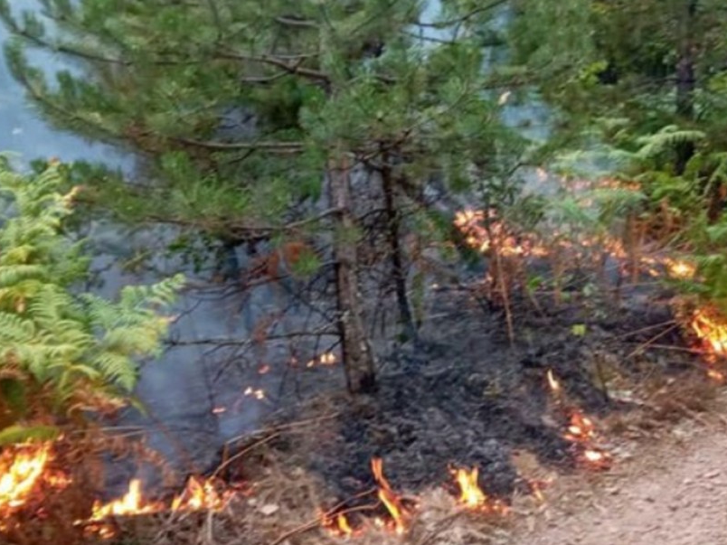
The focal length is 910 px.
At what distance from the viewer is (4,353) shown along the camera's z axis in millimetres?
4113

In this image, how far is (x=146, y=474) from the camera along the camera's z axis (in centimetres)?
587

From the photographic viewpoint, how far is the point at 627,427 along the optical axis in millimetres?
6273

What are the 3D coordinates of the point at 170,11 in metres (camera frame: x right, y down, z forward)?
(-1.10, -1.49, 5.21)

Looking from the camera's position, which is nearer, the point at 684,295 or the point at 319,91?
the point at 319,91

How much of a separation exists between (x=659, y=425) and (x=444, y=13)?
124 inches

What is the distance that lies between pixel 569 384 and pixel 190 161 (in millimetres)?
3161

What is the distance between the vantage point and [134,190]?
18.5 ft

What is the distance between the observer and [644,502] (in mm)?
5484

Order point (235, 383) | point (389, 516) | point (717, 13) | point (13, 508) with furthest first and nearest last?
point (717, 13) → point (235, 383) → point (389, 516) → point (13, 508)

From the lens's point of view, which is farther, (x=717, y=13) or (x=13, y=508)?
(x=717, y=13)

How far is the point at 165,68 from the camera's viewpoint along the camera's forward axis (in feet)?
18.1

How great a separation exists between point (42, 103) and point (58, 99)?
101 mm

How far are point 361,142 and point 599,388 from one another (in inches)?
105

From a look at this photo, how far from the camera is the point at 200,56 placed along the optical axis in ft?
17.8

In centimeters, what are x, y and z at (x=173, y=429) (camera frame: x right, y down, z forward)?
(-138, 114, 661)

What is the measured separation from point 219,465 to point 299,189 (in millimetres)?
1880

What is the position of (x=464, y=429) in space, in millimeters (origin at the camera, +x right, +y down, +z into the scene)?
(679, 1060, 6151)

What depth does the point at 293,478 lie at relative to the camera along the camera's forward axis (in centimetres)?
571

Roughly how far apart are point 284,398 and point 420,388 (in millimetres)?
1018

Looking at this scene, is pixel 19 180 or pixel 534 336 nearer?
pixel 19 180

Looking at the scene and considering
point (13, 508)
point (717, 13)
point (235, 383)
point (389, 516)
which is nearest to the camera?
point (13, 508)

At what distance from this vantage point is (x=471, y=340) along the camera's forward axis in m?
7.38
